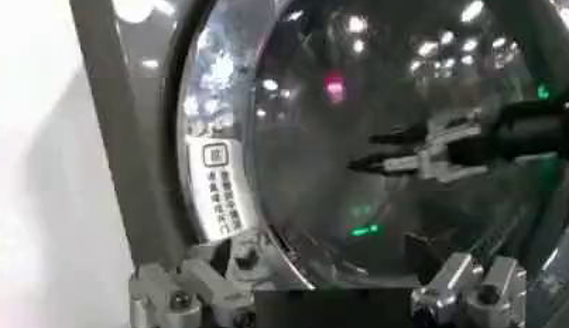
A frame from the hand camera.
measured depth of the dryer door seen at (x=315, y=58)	52.7 centimeters.
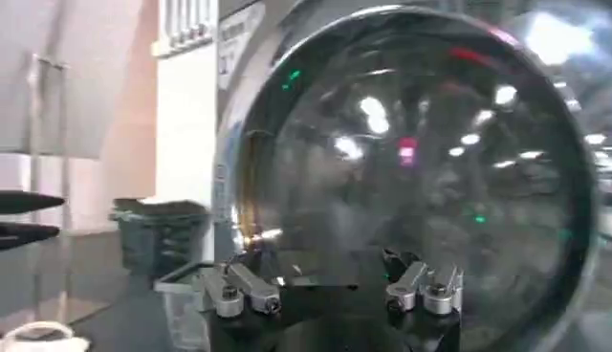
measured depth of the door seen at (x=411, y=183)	41.9 centimeters.
